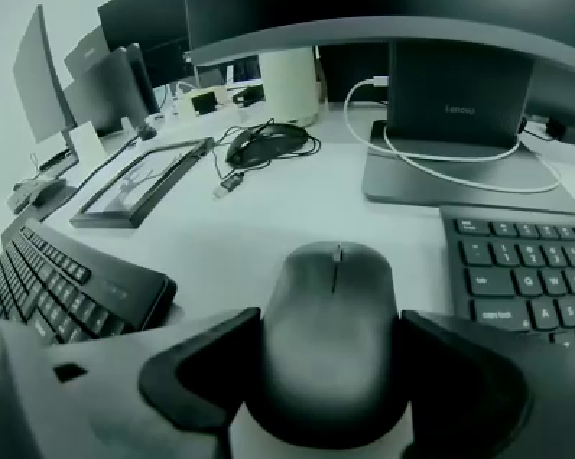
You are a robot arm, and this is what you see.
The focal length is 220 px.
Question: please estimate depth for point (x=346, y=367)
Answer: 6.5 cm

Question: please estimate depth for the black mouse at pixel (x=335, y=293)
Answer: 8.6 cm

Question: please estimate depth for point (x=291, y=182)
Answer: 21.7 cm

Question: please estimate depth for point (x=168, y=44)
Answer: 55.9 cm

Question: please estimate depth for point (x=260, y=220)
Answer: 18.6 cm

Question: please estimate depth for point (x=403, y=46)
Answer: 15.4 cm

